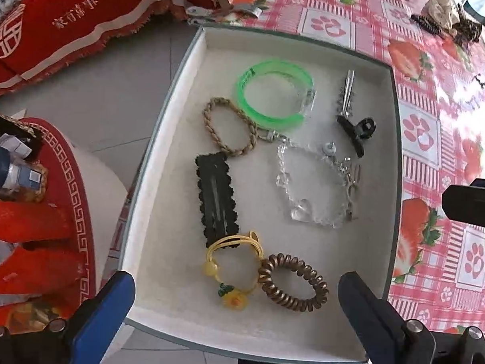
| approx. length of the black hair clip @ (219, 215) | 0.070 metres |
| real distance the black hair clip @ (219, 215) to the shallow white tray @ (177, 305) | 0.085 metres |
| the black hair clip @ (219, 215) width estimate | 0.026 metres |
